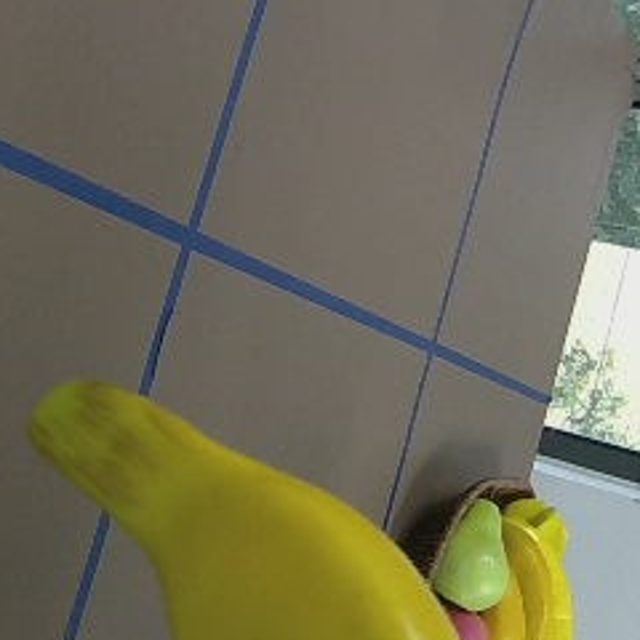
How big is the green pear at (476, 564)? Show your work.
Physical size ≈ 8.1 cm
Opposite edges: (456, 605), (500, 516)
Apparent size = sqrt((500 - 456)^2 + (605 - 516)^2) = 99 px
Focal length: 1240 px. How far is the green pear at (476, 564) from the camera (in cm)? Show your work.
Distance = focal length * physical size / apparent size = 1240 * 8.1 / 99 = 101.5 cm
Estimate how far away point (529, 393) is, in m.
1.260
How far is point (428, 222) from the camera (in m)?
0.928
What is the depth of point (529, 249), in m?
1.165
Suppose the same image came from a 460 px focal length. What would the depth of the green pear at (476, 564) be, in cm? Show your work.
Distance = focal length * physical size / apparent size = 460 * 8.1 / 99 = 37.6 cm
